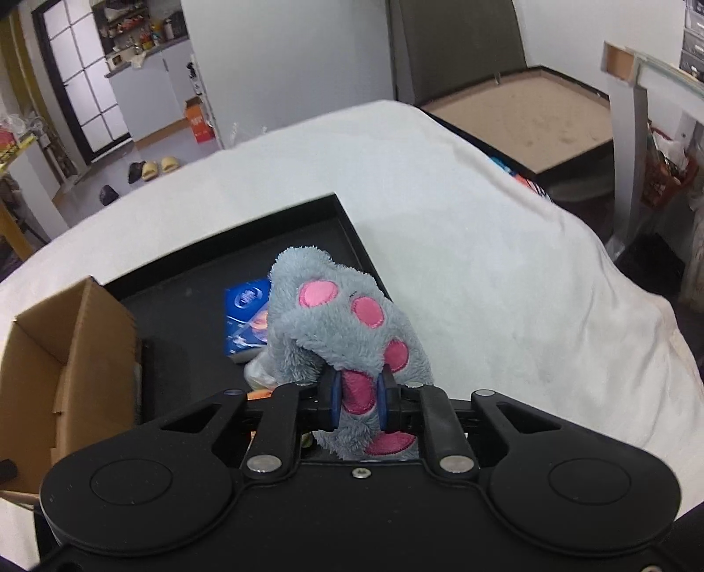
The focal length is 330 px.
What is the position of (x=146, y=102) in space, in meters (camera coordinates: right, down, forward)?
(-1.653, -1.460, 1.816)

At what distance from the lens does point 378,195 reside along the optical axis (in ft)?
1.294

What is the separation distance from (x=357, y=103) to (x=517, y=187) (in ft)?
4.620

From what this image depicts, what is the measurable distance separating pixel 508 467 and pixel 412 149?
477 millimetres

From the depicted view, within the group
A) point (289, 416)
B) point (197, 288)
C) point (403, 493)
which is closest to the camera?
point (403, 493)

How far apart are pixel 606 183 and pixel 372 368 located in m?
0.565

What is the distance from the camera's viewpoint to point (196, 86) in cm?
132.1

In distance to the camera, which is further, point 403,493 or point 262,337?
point 262,337

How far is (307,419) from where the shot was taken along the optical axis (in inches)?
3.57

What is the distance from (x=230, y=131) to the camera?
135.4 centimetres

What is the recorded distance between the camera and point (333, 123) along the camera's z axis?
1.858 ft

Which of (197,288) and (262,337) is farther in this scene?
(197,288)

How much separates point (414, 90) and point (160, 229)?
1.921ft

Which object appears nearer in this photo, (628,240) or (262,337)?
(262,337)

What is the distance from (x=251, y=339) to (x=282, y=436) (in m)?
0.198

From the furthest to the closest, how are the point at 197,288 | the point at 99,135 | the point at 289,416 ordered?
the point at 99,135, the point at 197,288, the point at 289,416

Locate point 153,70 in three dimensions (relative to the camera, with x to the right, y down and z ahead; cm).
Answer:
(-154.0, -164.5, 165.2)

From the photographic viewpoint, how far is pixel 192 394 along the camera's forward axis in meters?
0.245

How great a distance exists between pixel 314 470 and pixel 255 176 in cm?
50.2

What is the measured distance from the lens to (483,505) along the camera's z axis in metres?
0.044

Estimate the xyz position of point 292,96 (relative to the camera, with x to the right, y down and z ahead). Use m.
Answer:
(-0.321, -0.917, 1.328)

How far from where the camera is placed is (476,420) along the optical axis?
82 mm

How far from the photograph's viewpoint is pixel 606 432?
0.181 m
